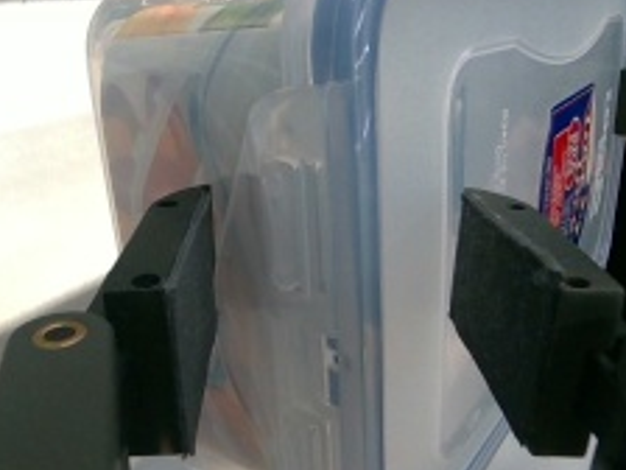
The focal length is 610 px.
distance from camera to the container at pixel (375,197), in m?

~0.113 meters

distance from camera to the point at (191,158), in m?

~0.144 meters

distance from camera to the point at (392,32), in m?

~0.109 meters

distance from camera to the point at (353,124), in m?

~0.101 meters

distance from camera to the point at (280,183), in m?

~0.118 meters

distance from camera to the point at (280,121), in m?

~0.112 meters

